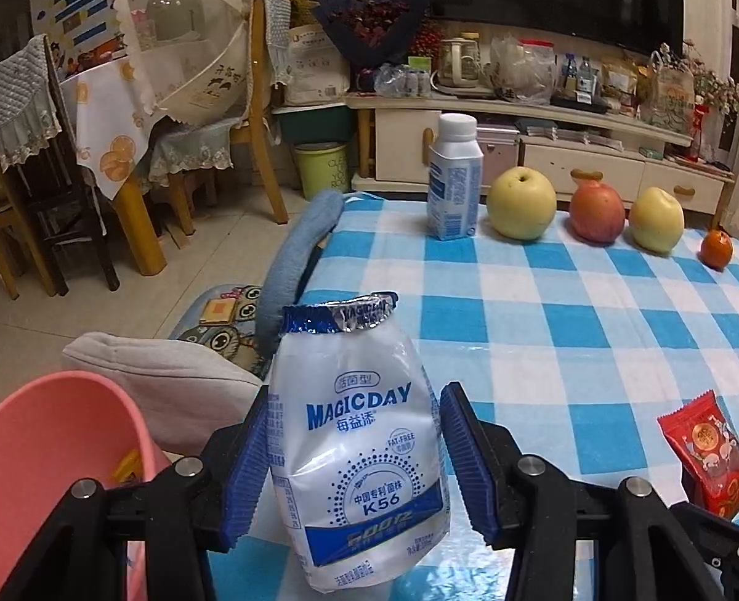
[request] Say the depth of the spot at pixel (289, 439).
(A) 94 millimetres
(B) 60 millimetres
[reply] (A)
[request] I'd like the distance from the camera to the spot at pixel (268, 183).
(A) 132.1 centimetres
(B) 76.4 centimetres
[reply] (A)
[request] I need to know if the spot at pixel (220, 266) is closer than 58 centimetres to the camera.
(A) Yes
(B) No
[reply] (B)
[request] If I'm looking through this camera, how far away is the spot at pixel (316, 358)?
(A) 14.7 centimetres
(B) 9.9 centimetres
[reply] (B)
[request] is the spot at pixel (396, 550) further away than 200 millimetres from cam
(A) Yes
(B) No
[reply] (B)
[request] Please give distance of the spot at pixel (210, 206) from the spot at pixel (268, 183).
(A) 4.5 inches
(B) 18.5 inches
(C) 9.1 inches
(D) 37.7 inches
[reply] (B)
